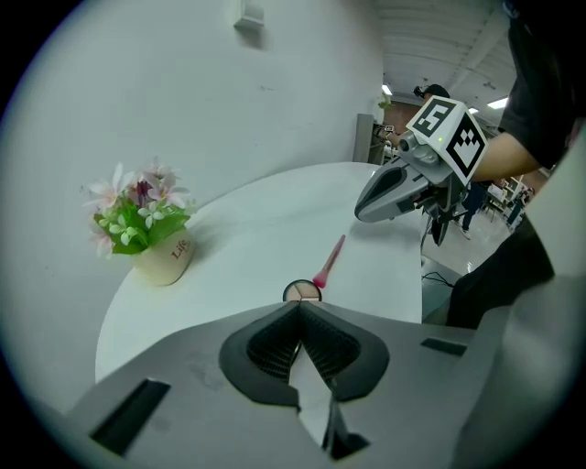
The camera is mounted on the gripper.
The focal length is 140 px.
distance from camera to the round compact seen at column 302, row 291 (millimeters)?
168 mm

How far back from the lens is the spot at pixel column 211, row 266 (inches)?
8.7 in

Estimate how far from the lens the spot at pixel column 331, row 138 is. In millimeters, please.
748 mm

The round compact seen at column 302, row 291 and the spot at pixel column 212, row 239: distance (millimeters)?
219 mm

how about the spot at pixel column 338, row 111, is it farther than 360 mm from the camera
yes

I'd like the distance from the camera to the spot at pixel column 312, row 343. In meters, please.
0.087 m

